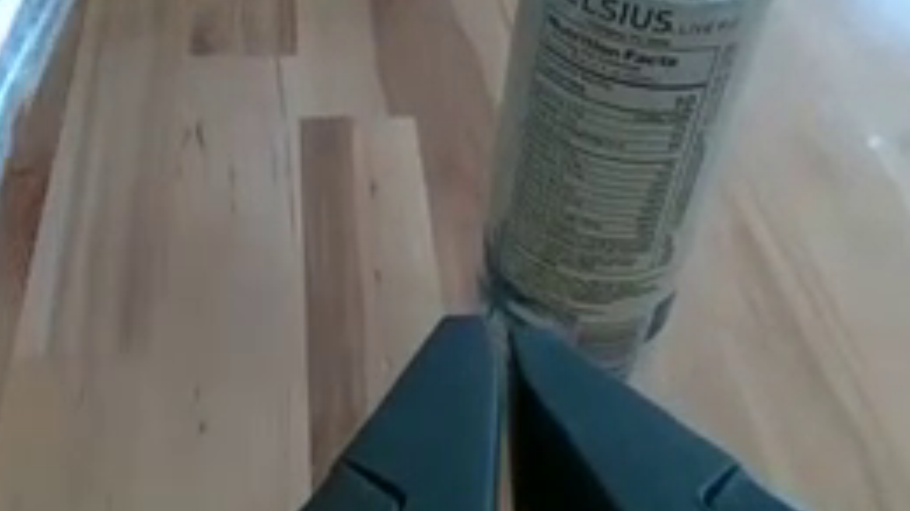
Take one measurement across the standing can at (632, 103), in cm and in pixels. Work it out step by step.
Physical size ≈ 5.2 cm
Opposite edges: (508, 62), (718, 132)
Size in pixels = √((718 − 508)² + (132 − 62)²) = 221 px
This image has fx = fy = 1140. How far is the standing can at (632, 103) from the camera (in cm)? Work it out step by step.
Distance from the camera = focal length × physical size / size in pixels = 1140 × 5.2 / 221 = 26.8 cm
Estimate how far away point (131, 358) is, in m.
0.342
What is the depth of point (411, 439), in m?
0.078
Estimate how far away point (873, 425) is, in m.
0.343
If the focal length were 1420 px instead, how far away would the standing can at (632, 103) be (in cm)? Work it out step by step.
Distance from the camera = focal length × physical size / size in pixels = 1420 × 5.2 / 221 = 33.4 cm
